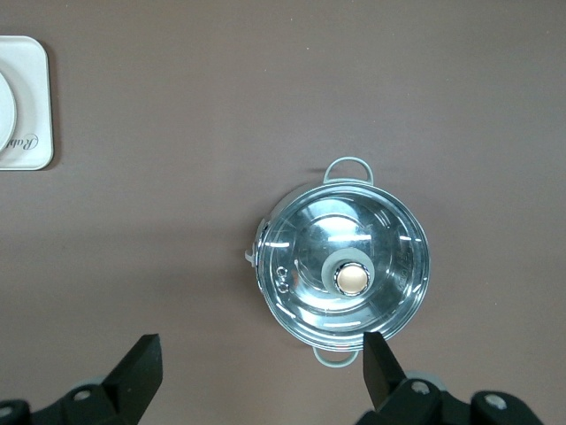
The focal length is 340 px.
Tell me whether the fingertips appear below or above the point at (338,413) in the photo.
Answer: above
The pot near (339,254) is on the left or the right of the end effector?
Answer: right
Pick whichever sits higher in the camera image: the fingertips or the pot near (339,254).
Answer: the pot near (339,254)
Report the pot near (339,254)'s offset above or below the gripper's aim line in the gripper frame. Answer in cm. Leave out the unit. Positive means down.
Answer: 3.0
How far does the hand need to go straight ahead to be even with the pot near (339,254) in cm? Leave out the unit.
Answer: 29.8
